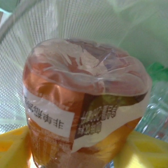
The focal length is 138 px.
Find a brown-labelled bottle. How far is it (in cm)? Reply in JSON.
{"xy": [85, 105], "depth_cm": 5.5}
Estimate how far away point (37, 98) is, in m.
0.061
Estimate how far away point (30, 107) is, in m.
0.063
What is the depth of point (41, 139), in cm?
6.6
